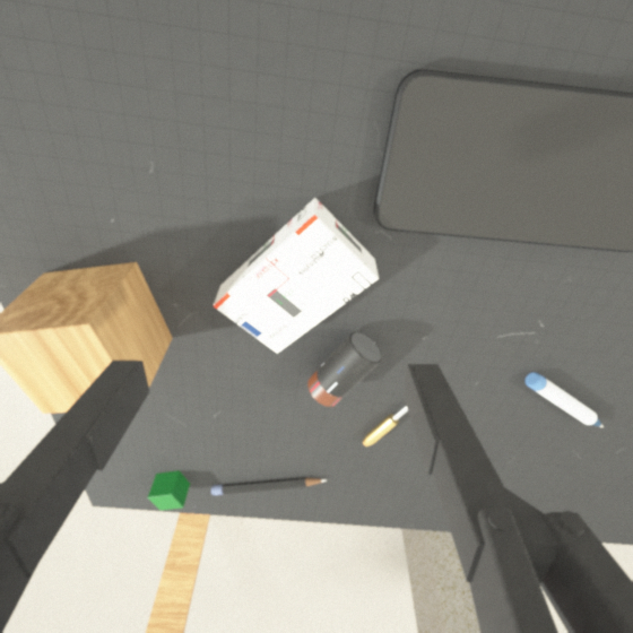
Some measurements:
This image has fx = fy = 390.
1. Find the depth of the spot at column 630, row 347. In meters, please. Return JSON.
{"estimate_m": 0.265}
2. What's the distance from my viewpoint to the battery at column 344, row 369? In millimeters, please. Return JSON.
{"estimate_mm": 247}
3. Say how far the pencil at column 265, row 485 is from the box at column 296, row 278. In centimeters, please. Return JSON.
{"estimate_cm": 24.1}
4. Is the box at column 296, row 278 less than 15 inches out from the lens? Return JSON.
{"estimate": true}
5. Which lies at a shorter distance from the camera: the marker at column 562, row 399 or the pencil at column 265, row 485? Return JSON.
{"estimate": "marker"}
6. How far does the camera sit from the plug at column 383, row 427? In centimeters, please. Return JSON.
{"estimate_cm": 30.8}
